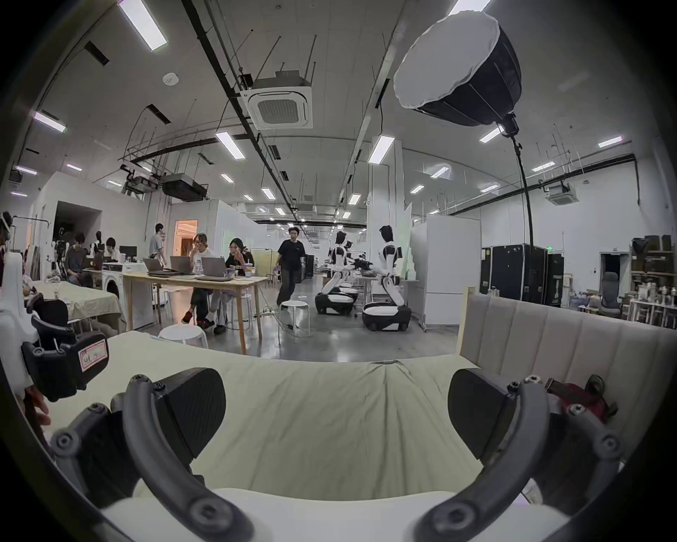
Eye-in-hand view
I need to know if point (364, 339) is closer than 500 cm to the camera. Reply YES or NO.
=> YES
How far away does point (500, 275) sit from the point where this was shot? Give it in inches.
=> That's 125.9 in.
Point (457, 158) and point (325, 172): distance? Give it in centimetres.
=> I get 518.4 cm.
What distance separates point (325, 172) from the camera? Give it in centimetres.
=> Looks like 765.4 cm.
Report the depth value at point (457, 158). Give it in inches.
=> Point (457, 158) sits about 220.4 in away.
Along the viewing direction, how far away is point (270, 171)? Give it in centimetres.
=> Point (270, 171) sits about 520.9 cm away.
